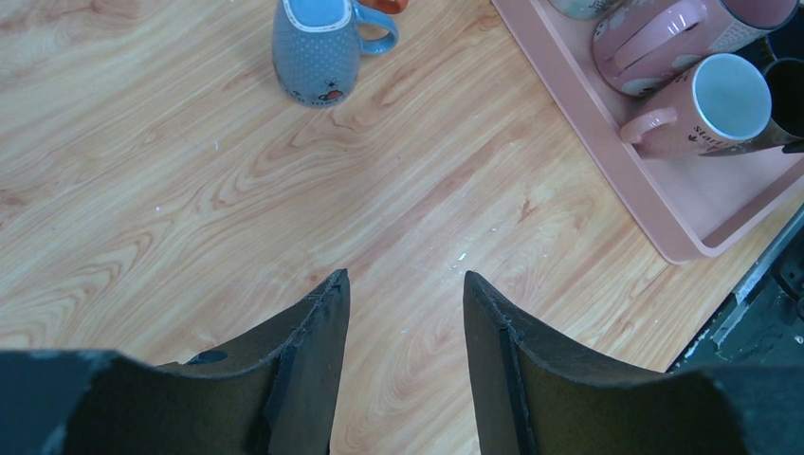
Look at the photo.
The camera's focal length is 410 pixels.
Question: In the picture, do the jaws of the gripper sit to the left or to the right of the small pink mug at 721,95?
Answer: left

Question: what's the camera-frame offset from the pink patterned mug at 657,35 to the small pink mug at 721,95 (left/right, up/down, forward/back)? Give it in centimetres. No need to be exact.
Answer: right: 8 centimeters, then down: 3 centimeters, then forward: 5 centimeters

